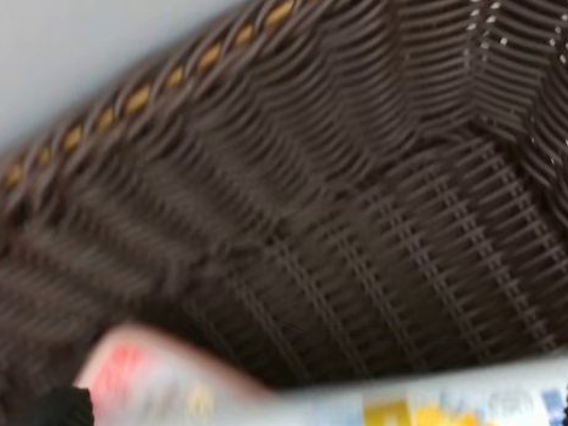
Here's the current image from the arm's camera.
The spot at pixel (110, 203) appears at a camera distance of 28.4 cm.
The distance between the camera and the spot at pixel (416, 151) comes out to 30.9 cm.
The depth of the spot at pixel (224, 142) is 29.1 cm.
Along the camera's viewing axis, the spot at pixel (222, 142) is 29.1 cm out.
